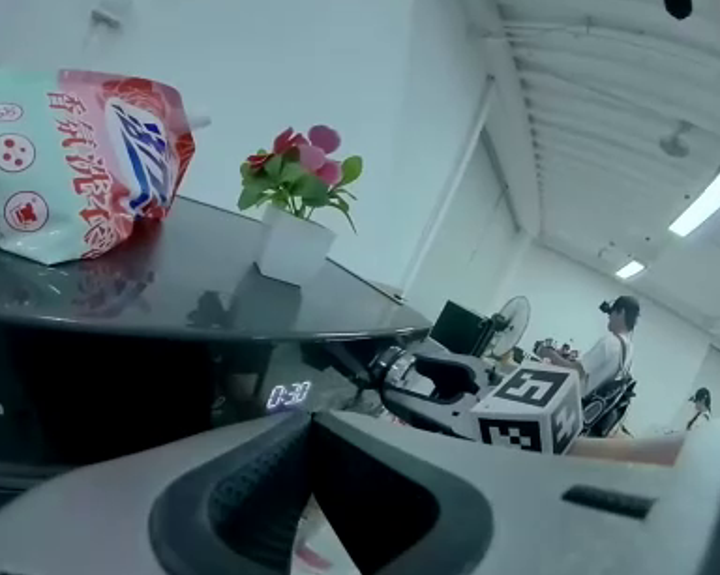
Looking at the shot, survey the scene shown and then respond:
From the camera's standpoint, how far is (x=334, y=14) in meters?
0.79

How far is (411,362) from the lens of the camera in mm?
356

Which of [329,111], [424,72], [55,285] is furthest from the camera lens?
[424,72]

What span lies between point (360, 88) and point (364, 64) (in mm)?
105

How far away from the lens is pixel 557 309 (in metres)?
4.32

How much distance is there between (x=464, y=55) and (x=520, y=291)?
13.352ft

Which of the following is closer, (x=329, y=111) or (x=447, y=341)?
(x=329, y=111)

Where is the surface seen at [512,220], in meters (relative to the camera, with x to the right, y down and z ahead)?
(2.350, -0.998, 4.131)

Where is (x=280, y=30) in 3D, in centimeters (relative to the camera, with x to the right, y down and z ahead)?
(-22.3, -84.1, 69.6)

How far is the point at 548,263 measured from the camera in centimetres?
454.3

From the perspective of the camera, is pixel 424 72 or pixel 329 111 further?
pixel 424 72

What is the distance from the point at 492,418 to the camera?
8.63 inches

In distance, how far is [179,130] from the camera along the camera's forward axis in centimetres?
23.2

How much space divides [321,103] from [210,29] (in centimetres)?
47.8

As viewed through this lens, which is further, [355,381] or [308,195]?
[355,381]

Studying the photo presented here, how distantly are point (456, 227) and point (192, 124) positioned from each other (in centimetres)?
273.7

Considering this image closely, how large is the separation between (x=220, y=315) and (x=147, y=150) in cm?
14.5

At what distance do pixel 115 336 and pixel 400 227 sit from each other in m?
1.69

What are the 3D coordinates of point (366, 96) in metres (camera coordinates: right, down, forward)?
(0.054, -0.817, 1.080)

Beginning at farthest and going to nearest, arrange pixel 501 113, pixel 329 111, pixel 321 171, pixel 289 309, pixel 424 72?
pixel 501 113 > pixel 424 72 > pixel 329 111 > pixel 321 171 > pixel 289 309

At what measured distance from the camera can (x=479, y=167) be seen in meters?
2.55

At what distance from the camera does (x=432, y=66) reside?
50.46 inches

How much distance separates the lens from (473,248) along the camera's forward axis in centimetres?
333.5
